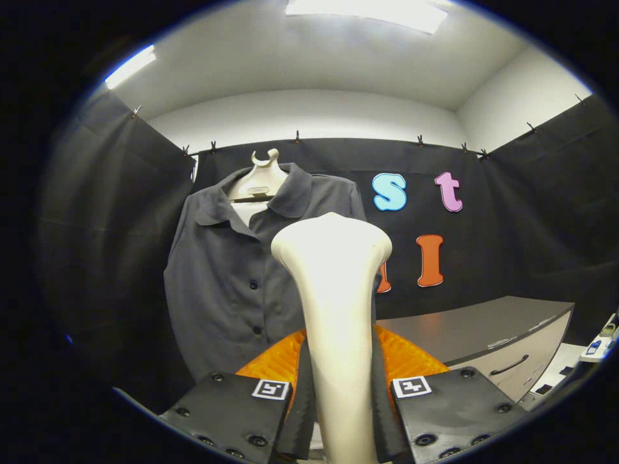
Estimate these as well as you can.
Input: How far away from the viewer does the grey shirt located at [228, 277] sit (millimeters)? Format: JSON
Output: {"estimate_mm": 373}
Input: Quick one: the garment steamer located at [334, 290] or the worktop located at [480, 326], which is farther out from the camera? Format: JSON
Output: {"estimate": "worktop"}
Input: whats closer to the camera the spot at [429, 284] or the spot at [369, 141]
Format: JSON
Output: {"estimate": "spot at [429, 284]"}
